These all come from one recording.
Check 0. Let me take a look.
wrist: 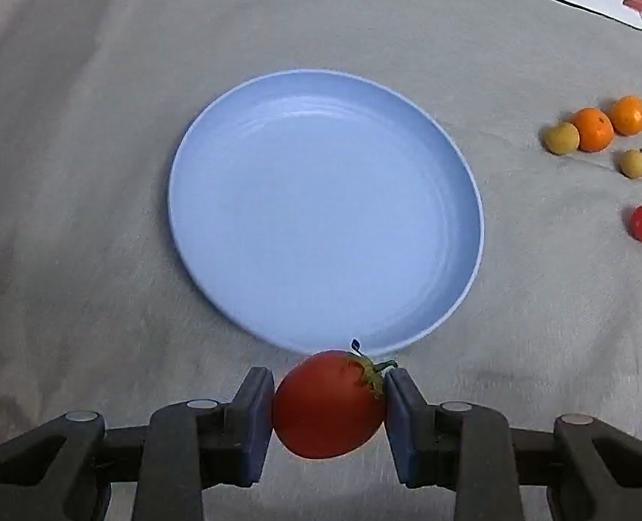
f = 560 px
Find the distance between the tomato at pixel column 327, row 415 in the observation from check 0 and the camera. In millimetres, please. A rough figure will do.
roughly 140 millimeters
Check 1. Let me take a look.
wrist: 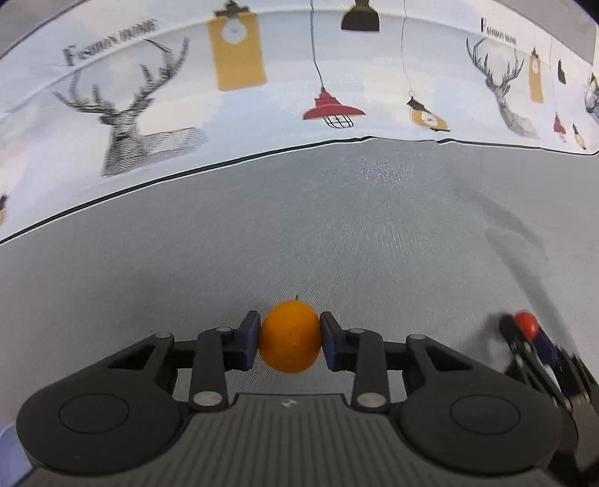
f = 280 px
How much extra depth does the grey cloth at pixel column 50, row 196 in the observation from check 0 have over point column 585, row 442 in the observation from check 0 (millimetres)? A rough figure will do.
roughly 229 millimeters
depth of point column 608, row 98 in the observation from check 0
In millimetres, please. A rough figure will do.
roughly 453 millimeters
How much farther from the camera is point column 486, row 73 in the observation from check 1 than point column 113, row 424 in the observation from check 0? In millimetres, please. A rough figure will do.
47 millimeters
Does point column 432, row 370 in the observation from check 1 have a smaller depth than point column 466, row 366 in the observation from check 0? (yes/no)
yes
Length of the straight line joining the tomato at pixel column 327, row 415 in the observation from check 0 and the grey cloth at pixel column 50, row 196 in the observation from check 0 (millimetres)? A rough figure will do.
roughly 256 millimeters
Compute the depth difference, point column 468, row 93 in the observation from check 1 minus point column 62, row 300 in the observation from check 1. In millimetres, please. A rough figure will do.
roughly 155 millimeters
